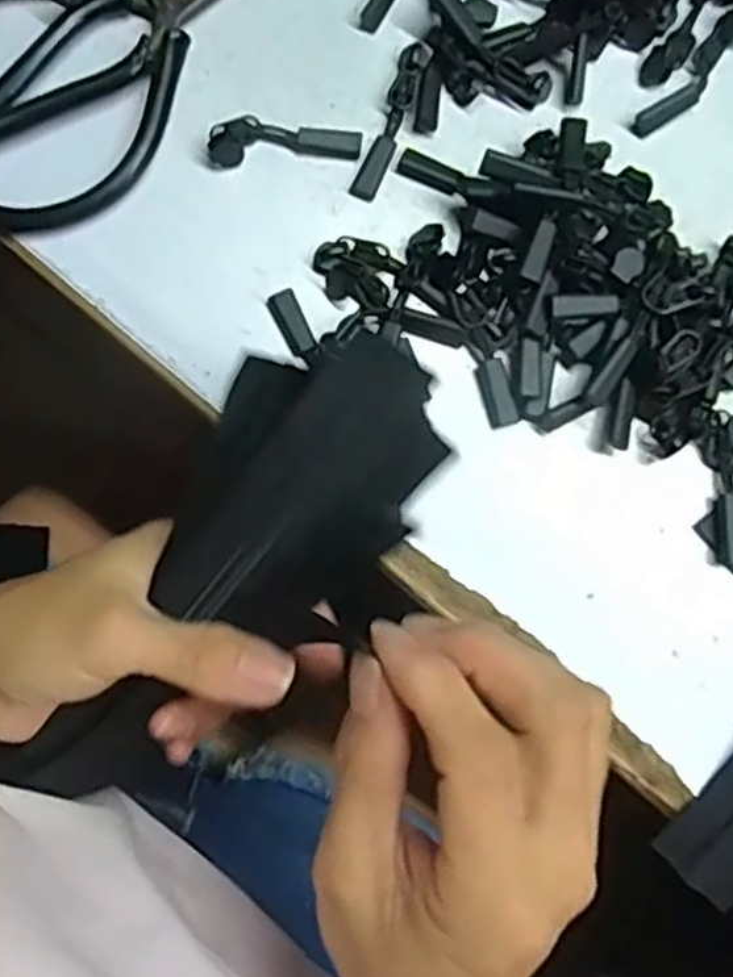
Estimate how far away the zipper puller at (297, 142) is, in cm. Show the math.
Opposite edges: (205, 145), (362, 135)
Physical size ≈ 5.8 cm
Apparent size = sqrt((362 - 205)^2 + (145 - 135)^2) = 157 px
Focal length ≈ 900 px
Distance = focal length * physical size / apparent size = 900 * 5.8 / 157 = 33.2 cm
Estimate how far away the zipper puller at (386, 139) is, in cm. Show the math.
Opposite edges: (421, 43), (360, 200)
Physical size ≈ 6.2 cm
Apparent size = sqrt((421 - 360)^2 + (200 - 43)^2) = 168 px
Distance = focal length * physical size / apparent size = 900 * 6.2 / 168 = 33.2 cm
